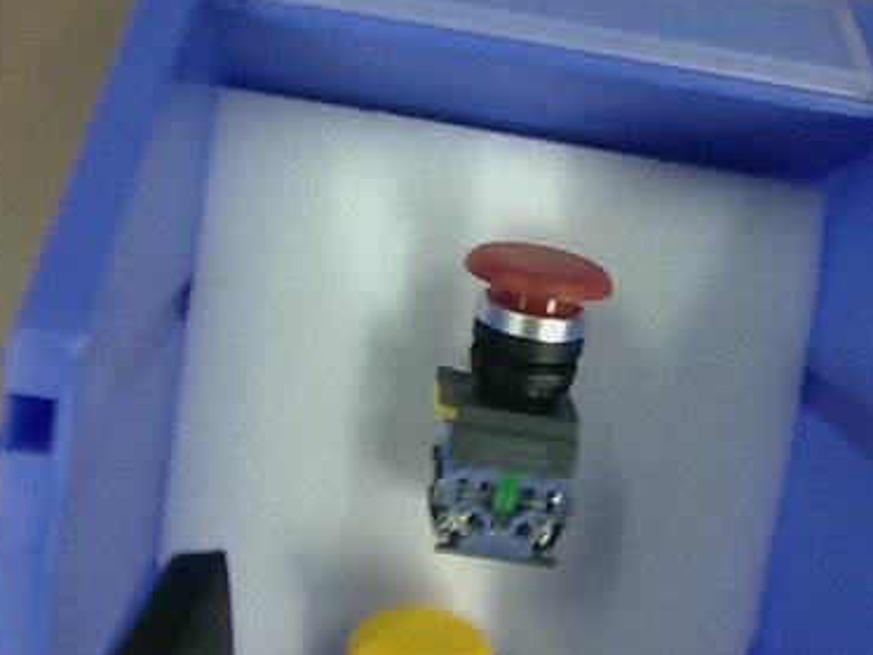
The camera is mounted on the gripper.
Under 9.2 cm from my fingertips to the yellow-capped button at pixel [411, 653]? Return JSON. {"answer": false}
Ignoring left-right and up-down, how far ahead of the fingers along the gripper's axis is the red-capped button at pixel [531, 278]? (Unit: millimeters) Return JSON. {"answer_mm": 113}
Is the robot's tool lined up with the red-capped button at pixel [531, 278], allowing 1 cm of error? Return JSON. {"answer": false}
